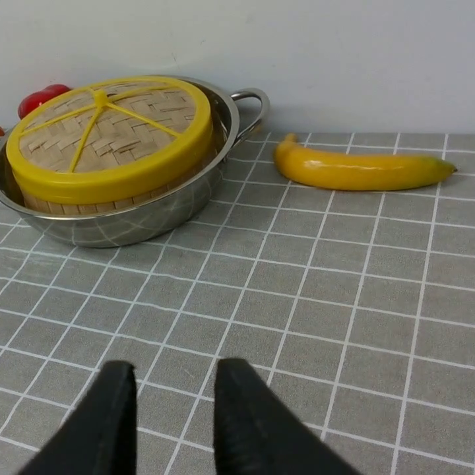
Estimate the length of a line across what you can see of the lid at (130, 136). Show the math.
Actual span ≈ 21.1 cm
Edge pixels: (9, 164), (210, 118)
Apparent span = √((210 - 9)² + (164 - 118)²) = 206 px
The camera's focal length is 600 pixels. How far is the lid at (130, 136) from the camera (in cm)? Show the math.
Depth = focal length · actual span / apparent span = 600 · 21.1 / 206 = 61.5 cm
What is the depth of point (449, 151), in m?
0.631
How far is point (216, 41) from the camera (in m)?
0.687
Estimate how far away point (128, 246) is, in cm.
62.2
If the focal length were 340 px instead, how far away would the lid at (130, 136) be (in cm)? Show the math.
Depth = focal length · actual span / apparent span = 340 · 21.1 / 206 = 34.8 cm
